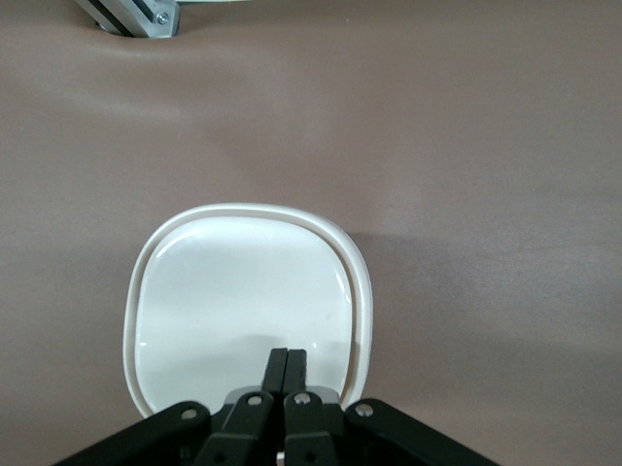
**How far off is the lid near (242, 302) from whoever took this picture? No need to be exact. Don't use digits.**
eighteen centimetres

**How far away from the viewer does the spot at pixel (318, 165) sit? No need to be exact. Don't use digits.**
thirty-three centimetres

**Which of these is closer to the viewer: the spot at pixel (215, 354) or the spot at pixel (428, 335)?**
the spot at pixel (215, 354)

